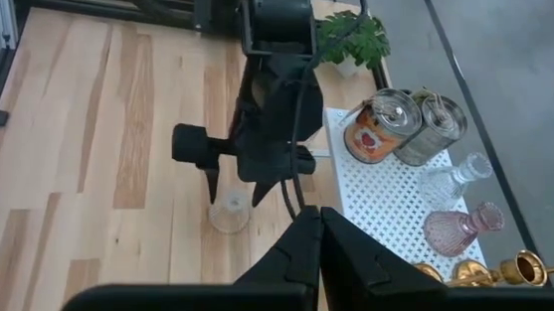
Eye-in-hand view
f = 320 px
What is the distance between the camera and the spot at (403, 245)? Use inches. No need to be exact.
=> The spot at (403, 245) sits about 18 inches away.
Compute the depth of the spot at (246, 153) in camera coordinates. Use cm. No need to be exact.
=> Around 34 centimetres.
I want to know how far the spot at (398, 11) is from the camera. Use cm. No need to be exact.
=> The depth is 270 centimetres.
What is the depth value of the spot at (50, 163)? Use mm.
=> It's 520 millimetres away.
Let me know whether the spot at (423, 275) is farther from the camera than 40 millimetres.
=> Yes
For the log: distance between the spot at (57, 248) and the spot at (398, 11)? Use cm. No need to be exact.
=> Approximately 293 centimetres.
